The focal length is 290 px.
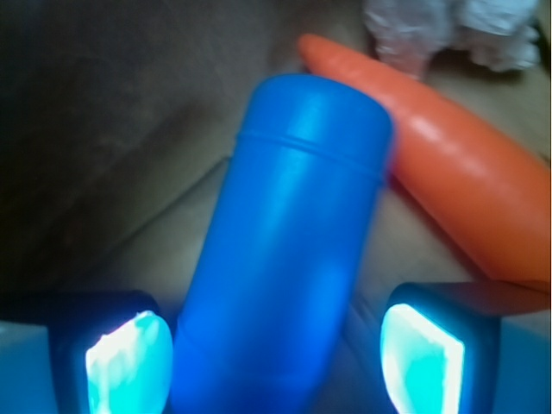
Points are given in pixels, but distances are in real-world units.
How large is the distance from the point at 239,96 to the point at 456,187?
72 mm

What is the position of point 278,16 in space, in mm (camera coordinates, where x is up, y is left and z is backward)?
(66, -5, -93)

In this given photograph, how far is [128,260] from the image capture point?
0.095 metres

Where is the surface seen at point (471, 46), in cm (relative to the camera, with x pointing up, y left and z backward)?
(5.1, -6.4, -8.0)

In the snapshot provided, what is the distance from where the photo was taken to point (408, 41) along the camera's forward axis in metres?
0.077

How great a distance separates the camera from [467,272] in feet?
0.256

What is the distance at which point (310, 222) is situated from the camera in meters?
0.066

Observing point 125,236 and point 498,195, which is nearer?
point 498,195

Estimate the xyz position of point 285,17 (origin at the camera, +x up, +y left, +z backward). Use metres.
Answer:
(0.066, -0.008, -0.094)

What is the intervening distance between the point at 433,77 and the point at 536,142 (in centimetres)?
3.8

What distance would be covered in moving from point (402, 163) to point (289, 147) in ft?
0.112

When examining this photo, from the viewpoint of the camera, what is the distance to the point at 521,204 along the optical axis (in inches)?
2.43

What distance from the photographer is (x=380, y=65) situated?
0.265 ft

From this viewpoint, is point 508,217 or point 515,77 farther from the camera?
point 515,77

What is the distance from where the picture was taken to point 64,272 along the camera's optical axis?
9.3 cm

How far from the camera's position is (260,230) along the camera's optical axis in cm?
6.7

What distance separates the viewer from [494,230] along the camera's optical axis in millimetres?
65

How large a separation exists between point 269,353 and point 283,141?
0.166 feet

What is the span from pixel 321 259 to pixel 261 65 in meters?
0.069
